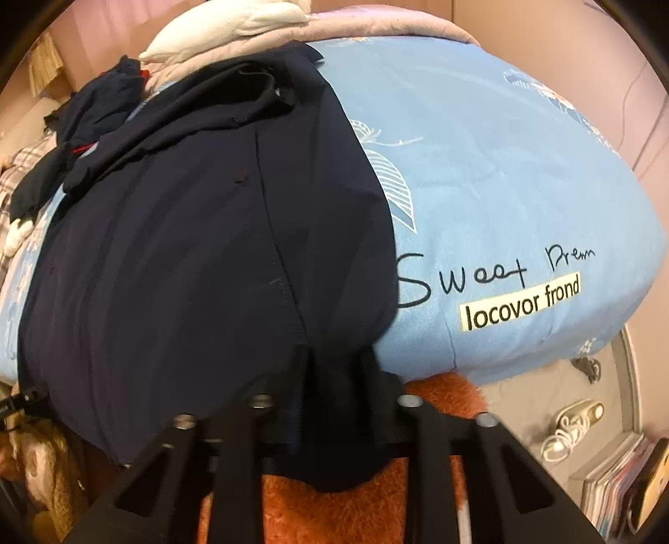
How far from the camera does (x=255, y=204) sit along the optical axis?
5.92 inches

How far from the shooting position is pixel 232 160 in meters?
0.180

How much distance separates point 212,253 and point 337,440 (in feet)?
0.395

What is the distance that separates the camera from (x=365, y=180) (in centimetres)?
13.7

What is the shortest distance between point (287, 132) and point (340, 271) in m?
0.144

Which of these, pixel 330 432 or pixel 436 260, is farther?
pixel 436 260

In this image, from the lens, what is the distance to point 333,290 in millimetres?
118

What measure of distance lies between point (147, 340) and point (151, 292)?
0.031 metres

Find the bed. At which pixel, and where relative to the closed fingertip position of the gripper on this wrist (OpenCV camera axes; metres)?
(501,167), offset (0.128, -0.129, 0.022)

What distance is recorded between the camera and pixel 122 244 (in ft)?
0.520

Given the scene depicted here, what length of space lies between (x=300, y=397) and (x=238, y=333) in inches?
2.17

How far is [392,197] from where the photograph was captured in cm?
14.6

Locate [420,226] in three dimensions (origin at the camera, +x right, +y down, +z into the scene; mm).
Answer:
(48, -34, 135)

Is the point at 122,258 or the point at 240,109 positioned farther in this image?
the point at 240,109

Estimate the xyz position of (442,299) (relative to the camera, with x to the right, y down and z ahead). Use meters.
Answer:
(0.054, 0.006, 0.121)

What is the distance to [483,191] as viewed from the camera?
0.466 ft

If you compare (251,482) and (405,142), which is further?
(405,142)

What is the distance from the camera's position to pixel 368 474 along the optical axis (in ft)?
0.325
